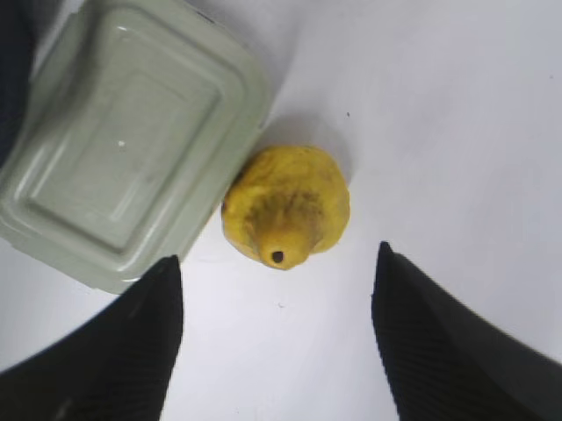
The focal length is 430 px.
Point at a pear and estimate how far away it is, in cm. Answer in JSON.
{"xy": [285, 205], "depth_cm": 20.7}
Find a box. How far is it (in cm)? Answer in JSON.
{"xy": [123, 148], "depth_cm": 21.1}
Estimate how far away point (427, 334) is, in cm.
8.6
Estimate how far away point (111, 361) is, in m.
0.073
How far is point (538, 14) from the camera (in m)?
0.272
